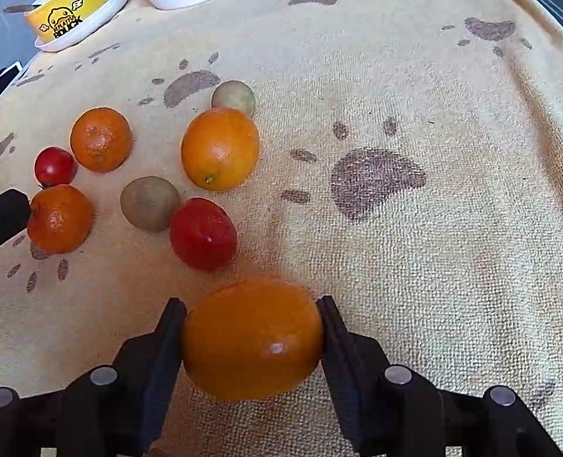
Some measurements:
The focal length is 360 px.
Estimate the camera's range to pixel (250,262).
Approx. 15.2 centimetres.
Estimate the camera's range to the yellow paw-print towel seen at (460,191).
Approx. 14.7 centimetres.
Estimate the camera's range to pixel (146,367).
Approx. 7.9 centimetres.
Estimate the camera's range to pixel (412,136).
Approx. 17.0 centimetres.
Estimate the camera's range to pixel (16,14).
Approx. 227.0 centimetres.
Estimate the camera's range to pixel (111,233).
Approx. 18.0 centimetres.
